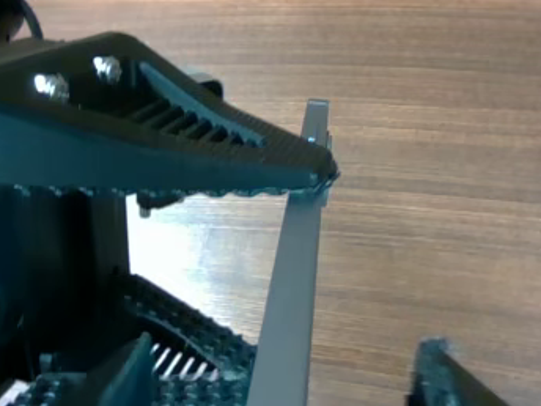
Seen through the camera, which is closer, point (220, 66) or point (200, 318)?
point (200, 318)

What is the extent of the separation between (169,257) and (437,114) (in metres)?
0.293

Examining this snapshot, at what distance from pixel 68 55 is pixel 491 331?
1.292 ft

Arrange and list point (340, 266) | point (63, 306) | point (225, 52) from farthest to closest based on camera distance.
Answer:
point (225, 52), point (340, 266), point (63, 306)

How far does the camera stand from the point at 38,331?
15.3 cm

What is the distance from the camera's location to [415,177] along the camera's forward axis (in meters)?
0.471

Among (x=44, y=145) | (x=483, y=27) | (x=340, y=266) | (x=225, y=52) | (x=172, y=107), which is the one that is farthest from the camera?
(x=225, y=52)

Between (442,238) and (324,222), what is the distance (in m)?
0.105

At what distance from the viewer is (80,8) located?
62.9cm

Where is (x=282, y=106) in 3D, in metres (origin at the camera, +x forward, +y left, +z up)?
(0.525, -0.013, 0.100)

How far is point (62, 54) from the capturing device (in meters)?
0.123

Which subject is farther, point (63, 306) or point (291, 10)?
point (291, 10)

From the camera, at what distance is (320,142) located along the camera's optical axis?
16.4 centimetres

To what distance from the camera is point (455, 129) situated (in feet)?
1.576

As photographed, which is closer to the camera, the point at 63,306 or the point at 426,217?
the point at 63,306

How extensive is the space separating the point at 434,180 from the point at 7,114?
41.8 centimetres

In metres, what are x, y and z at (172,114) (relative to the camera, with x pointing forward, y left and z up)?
(0.139, 0.027, 0.024)

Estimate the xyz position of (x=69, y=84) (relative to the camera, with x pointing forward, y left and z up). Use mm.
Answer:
(121, 48, 28)

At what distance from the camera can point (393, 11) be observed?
1.777 feet

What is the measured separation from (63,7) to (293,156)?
621 mm

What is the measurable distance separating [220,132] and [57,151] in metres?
0.043

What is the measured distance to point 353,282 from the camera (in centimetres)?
44.7

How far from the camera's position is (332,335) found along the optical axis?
43.6 cm
